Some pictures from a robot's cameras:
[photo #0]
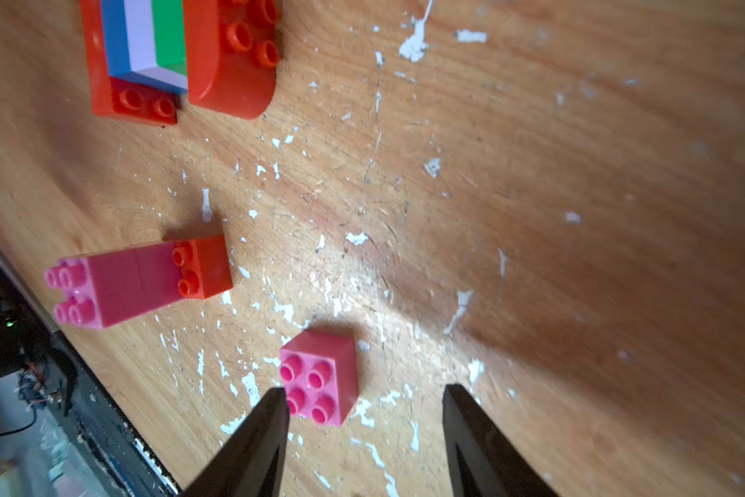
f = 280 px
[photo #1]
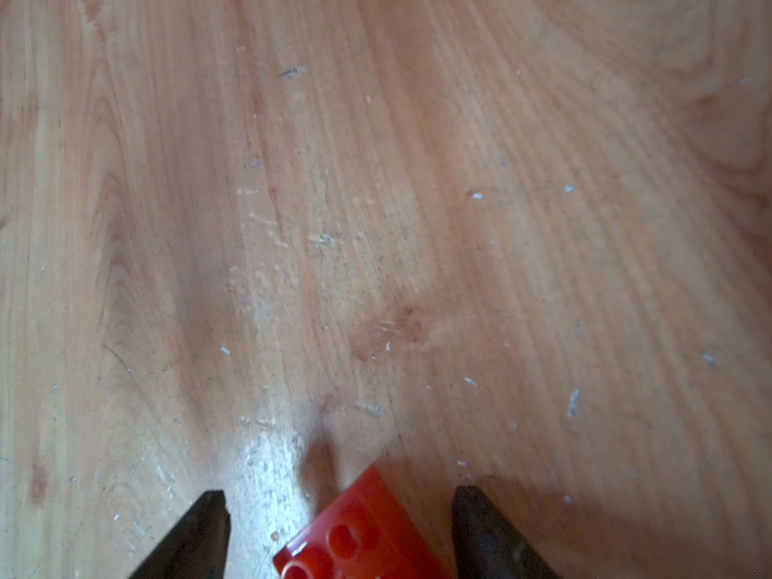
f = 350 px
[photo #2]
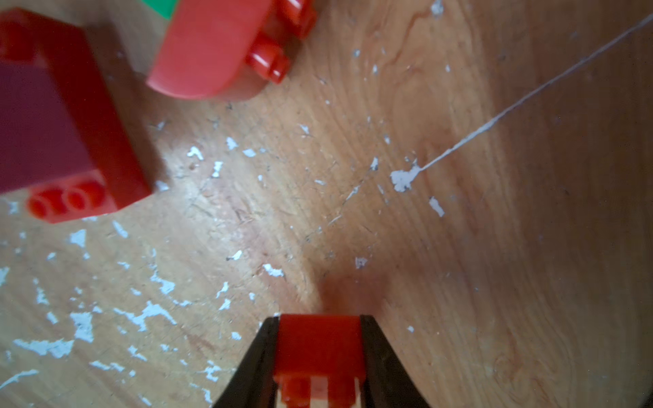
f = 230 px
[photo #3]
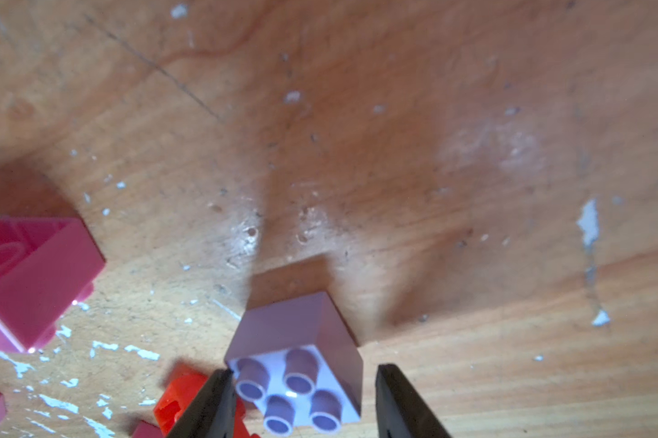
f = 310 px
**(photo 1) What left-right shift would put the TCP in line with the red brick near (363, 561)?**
right by 0.6 cm

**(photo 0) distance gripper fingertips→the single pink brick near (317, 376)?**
about 4.1 cm

